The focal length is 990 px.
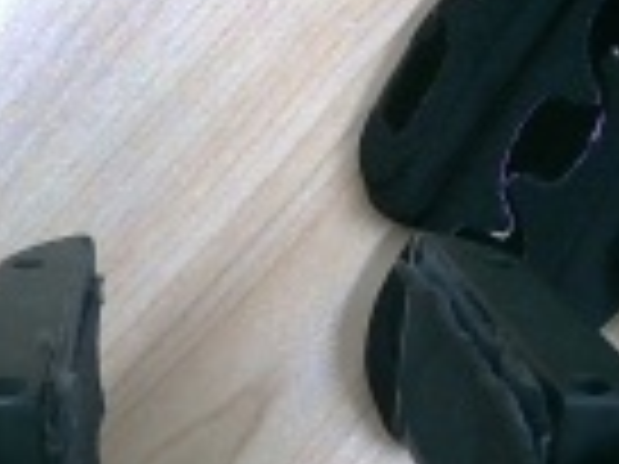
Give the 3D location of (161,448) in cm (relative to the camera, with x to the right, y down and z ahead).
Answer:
(-2.2, 3.2, 14.4)

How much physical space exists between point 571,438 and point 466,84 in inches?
3.20

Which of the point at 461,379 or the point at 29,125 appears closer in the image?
the point at 461,379

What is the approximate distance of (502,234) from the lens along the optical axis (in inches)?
5.68

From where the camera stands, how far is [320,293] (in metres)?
0.152

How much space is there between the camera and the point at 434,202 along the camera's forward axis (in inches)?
5.88

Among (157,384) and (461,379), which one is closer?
(461,379)

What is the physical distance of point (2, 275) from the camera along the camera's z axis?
100 millimetres

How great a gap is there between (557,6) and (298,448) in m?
0.075

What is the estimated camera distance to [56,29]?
0.154 m

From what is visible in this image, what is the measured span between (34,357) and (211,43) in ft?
0.283

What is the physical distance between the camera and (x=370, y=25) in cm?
16.3

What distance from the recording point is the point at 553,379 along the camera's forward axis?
8.0 centimetres

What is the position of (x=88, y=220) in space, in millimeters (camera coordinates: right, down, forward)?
(-34, -2, 149)

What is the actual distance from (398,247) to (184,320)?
0.115 ft

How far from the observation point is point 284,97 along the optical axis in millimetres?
158

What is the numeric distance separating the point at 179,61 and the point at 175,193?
0.021 meters

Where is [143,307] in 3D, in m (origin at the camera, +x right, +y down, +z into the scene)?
(-0.025, 0.011, 0.148)

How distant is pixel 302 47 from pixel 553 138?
41 millimetres

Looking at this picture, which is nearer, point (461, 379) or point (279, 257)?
point (461, 379)

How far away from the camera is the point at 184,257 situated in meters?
0.150
